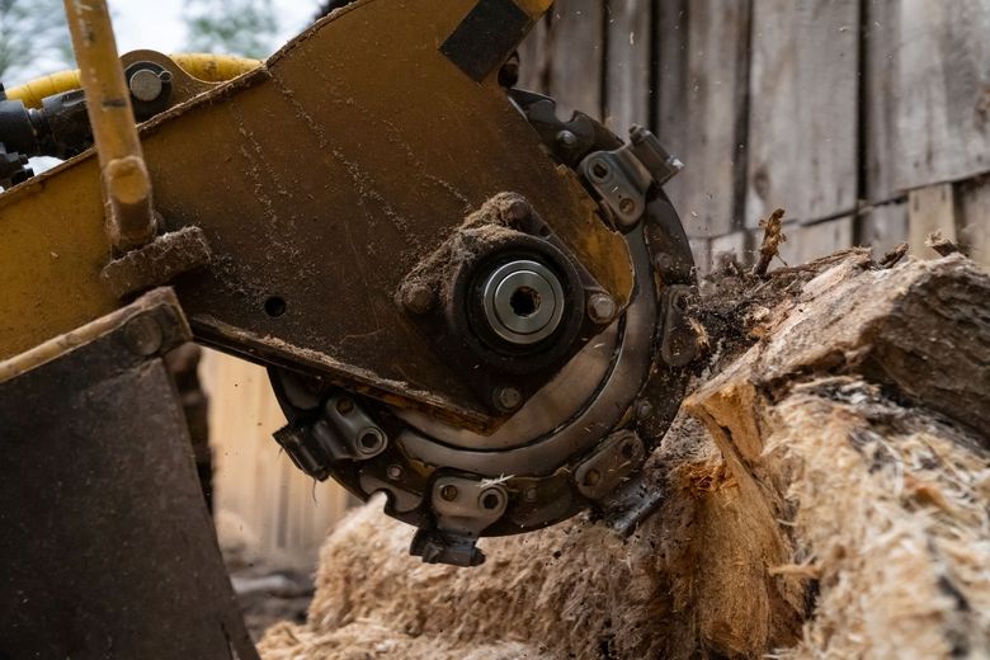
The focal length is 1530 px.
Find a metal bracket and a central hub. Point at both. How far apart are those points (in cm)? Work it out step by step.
Metal bracket: pixel (333, 437), depth: about 157.0 cm
Central hub: pixel (523, 301), depth: about 153.4 cm
Difference in the image plane: about 23.9 cm
Depth difference = 157.0 - 153.4 = 3.6 cm
Distance = sqrt(difference in the image plane^2 + depth difference^2) = sqrt(23.9^2 + 3.6^2) = 24.2 cm
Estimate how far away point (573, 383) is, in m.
1.657
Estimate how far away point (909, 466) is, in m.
1.287
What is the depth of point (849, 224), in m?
2.119
